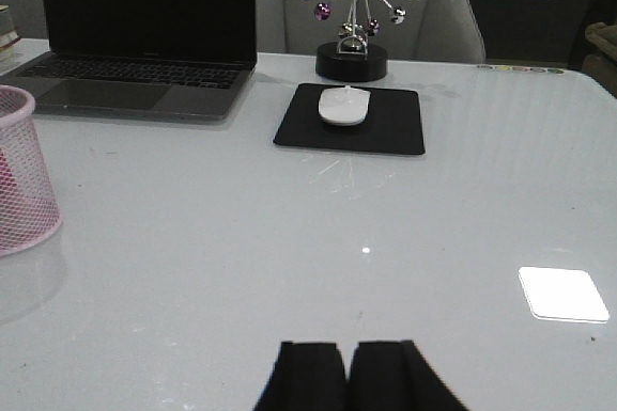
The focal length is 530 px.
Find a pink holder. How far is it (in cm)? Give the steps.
Location: (29, 214)
Endpoints: (30, 94), (30, 246)
Span in the image = 246 − 94 = 152 px
True span ≈ 11.0 cm
Distance from the camera = focal length × true span / span in the image = 530 × 11.0 / 152 = 38.4 cm
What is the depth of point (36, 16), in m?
1.095
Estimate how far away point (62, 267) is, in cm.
37.9
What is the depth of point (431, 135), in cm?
60.8
